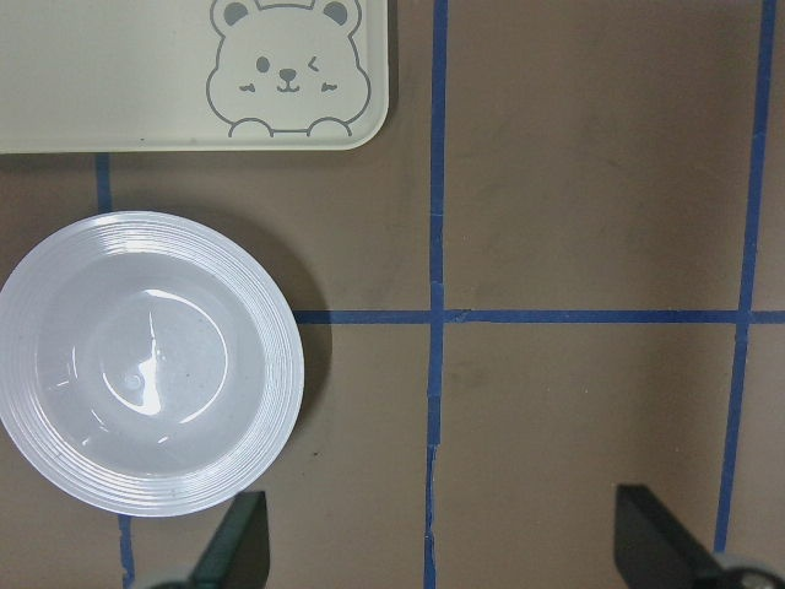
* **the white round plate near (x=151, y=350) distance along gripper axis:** 26.7 cm
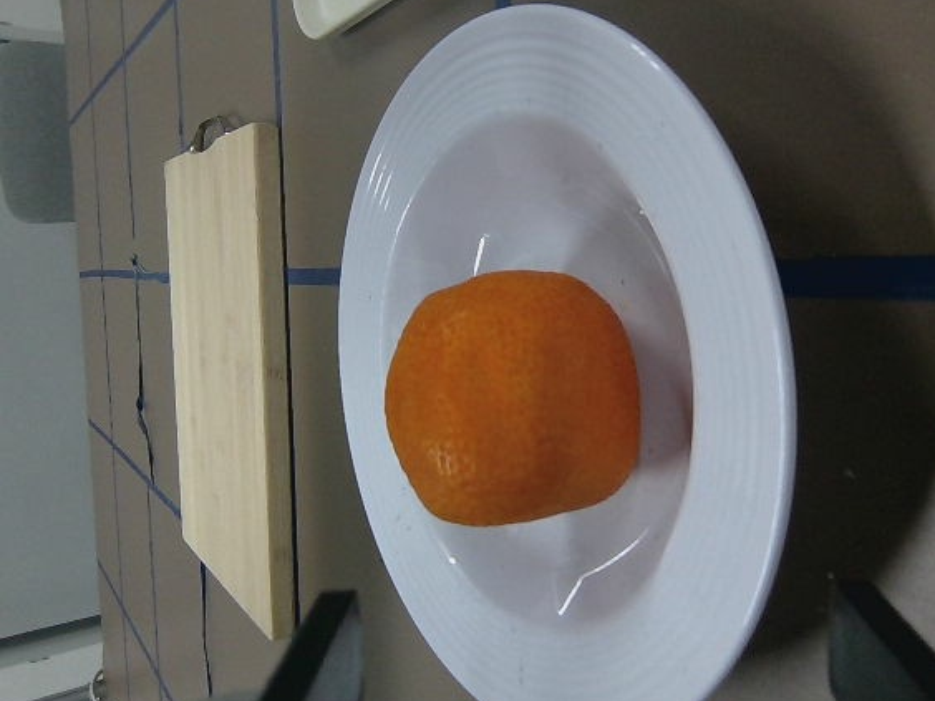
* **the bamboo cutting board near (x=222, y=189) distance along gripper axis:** 37.4 cm
